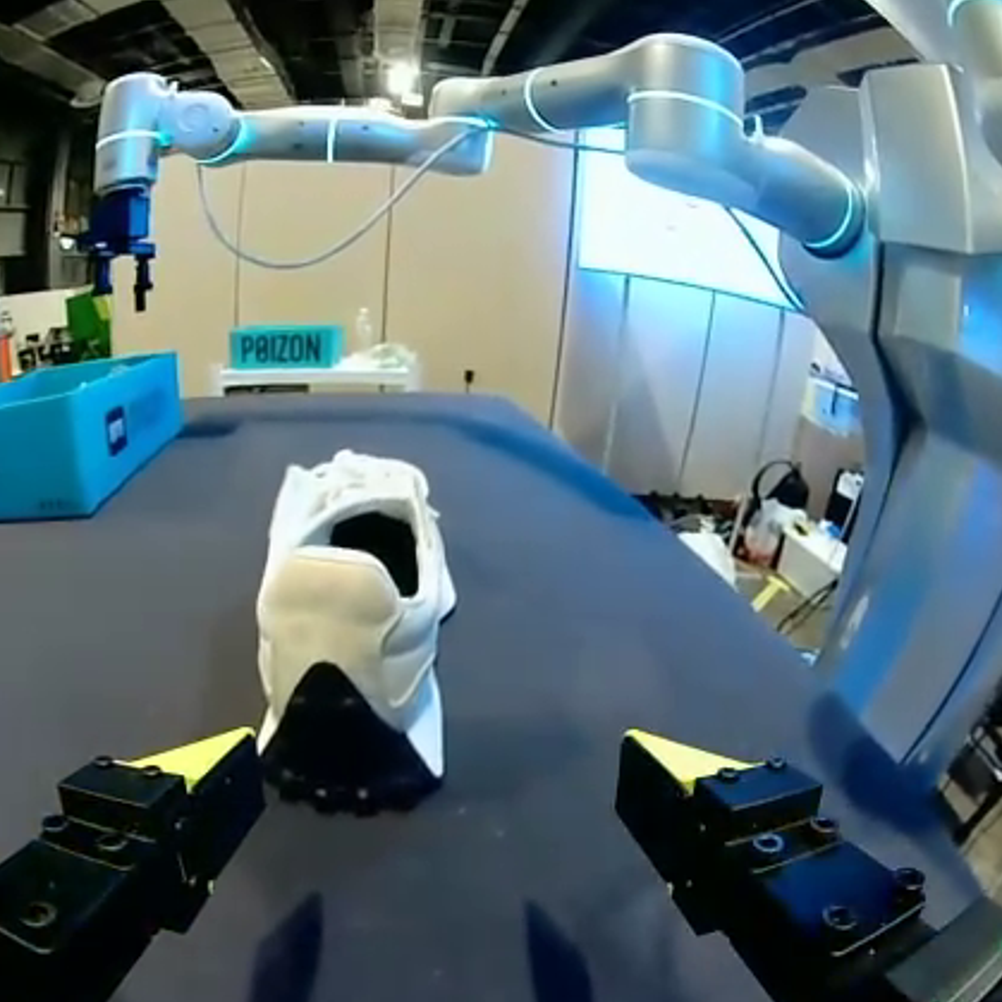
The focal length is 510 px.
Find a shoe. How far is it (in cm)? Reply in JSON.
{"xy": [355, 615], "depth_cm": 17.9}
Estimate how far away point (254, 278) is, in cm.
206.2
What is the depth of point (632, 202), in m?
1.544
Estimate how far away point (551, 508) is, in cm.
55.4
